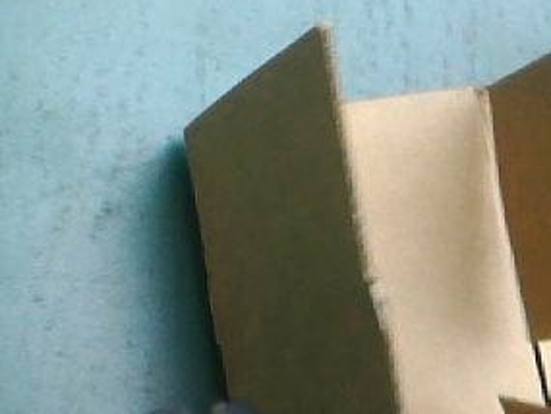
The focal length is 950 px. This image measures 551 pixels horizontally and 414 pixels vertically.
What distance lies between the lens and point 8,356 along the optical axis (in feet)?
0.924

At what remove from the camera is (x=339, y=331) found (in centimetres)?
23.1

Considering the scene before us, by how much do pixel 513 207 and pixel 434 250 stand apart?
29mm

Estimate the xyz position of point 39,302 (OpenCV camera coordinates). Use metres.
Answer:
(-0.072, 0.029, 0.288)

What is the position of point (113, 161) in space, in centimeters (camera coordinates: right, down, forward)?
(-5.2, -1.5, 30.5)

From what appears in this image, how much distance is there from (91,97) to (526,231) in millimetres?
147

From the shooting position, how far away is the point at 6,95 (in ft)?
0.972

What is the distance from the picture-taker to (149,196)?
0.307 metres

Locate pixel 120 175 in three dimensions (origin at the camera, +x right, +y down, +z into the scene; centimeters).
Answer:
(-5.0, -1.0, 30.5)

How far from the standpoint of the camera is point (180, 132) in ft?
1.035

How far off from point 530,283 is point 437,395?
4.7 centimetres

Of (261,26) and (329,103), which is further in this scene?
(261,26)

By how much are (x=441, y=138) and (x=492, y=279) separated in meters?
0.052

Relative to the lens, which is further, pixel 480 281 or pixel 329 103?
pixel 480 281

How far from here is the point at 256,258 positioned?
0.885 feet

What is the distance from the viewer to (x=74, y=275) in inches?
11.55

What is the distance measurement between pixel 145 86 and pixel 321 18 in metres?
0.071

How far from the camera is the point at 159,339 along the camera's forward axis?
0.980ft

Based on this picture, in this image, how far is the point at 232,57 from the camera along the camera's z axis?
328mm

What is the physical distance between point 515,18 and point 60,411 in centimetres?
22.3
